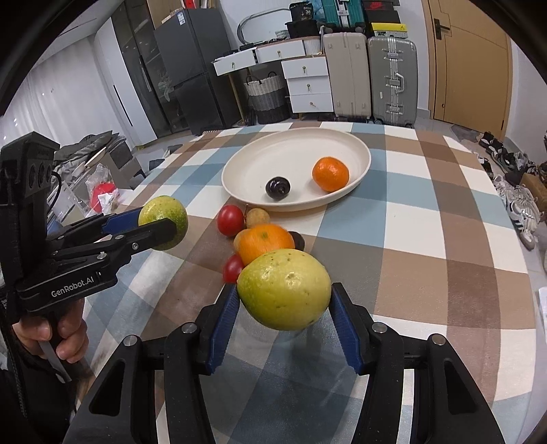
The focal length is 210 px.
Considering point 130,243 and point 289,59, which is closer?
point 130,243

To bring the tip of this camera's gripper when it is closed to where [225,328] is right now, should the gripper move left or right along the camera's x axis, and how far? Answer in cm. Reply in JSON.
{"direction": "left", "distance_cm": 2.8}

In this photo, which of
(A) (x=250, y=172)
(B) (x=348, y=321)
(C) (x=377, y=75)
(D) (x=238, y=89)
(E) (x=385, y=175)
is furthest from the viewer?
(D) (x=238, y=89)

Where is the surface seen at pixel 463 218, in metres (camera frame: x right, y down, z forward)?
(0.230, -0.024, 0.194)

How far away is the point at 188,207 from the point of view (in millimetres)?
321

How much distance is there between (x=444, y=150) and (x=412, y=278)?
308 millimetres

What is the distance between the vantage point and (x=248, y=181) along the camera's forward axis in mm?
322

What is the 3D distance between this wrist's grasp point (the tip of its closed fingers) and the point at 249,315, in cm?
7.2

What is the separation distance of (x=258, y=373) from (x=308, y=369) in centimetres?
4.1

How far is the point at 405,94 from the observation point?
1188 mm

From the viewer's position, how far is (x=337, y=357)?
0.142 metres

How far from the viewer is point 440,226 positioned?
0.196 meters

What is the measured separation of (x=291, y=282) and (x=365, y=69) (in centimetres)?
187.6

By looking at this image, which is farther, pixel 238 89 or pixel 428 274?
pixel 238 89

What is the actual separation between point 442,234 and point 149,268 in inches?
14.86

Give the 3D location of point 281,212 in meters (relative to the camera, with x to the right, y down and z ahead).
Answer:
(-0.002, -0.029, 0.261)

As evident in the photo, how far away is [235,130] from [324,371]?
0.585 meters

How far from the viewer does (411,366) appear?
6.1 cm

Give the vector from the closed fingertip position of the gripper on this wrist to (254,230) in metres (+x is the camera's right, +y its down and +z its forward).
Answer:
(-0.026, -0.042, 0.053)

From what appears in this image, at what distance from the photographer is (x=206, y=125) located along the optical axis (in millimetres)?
2119

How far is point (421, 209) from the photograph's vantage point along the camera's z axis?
0.716 ft

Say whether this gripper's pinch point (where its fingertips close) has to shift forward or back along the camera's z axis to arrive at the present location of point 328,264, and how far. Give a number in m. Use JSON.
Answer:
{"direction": "forward", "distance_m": 0.071}

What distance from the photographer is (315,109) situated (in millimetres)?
1689

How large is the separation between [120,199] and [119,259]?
0.834 metres

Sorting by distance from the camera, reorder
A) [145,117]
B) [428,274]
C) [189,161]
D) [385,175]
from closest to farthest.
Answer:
[428,274] → [385,175] → [189,161] → [145,117]

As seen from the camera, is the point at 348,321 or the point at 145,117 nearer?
the point at 348,321

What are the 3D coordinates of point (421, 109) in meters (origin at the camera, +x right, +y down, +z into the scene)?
(1.483, -1.362, 1.576)
